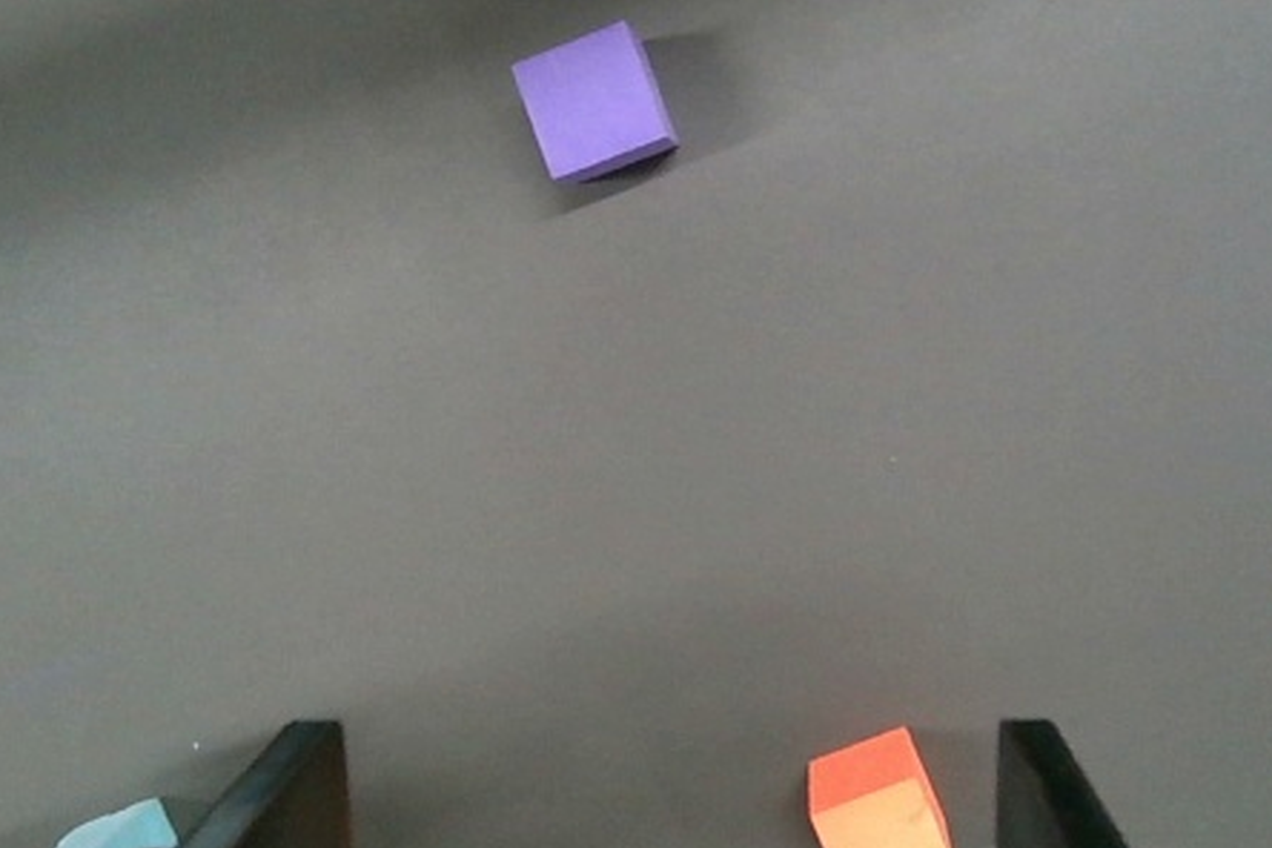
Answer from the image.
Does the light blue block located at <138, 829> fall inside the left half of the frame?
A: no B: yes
B
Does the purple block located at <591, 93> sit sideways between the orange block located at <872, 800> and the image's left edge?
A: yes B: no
A
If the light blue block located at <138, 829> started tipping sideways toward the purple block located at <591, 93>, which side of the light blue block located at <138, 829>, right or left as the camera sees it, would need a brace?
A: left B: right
B
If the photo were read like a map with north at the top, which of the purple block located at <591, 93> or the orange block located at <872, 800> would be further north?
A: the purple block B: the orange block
A
